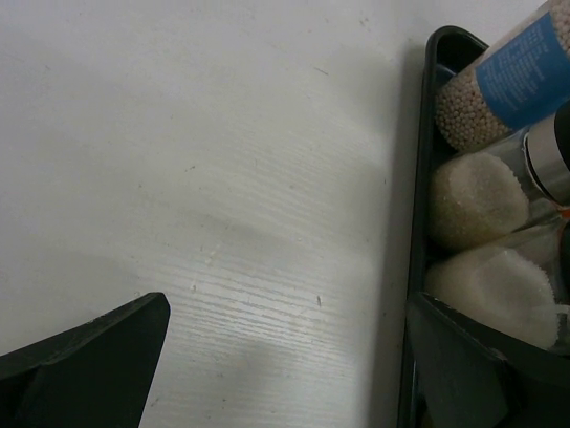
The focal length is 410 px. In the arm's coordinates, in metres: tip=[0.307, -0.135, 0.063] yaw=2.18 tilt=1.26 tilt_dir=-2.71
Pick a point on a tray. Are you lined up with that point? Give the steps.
Tray: at (454, 48)
Going straight down, the gripper lands at: (235, 323)
Gap right in the picture ≈ 0.154 m
Gap up in the picture ≈ 0.218 m
Picture right, in the arm's axes = (cos(yaw), sin(yaw)) = (cos(2.18), sin(2.18)) = (-0.572, 0.820)
Picture up, in the arm's axes = (-sin(yaw), cos(yaw)) = (-0.820, -0.572)
Move = gap right × picture right + gap up × picture up = 0.154 × (-0.572, 0.820) + 0.218 × (-0.820, -0.572) = (-0.267, 0.002) m
Target = tip + move = (0.307, -0.135) + (-0.267, 0.002) = (0.040, -0.133) m
Distance to move = √((-0.267)² + 0.002²) = 0.267 m
Lined up (within 0.02 m)? 0.267 ≥ 0.02, so no
